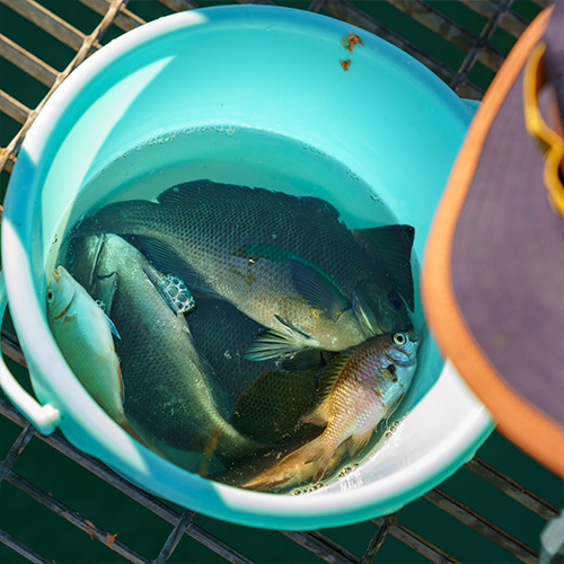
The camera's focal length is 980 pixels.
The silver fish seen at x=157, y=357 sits 58.3 centimetres from the camera.
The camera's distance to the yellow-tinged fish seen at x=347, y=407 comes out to 57.9 centimetres.
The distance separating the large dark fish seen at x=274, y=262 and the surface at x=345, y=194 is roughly 7.8 centimetres.
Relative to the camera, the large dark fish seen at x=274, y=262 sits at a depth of 61.2 centimetres.
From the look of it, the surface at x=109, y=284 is 59.0 centimetres from the camera.
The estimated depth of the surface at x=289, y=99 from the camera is 61.4 centimetres.
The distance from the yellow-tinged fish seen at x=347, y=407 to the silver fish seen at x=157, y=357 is 11.7 centimetres.
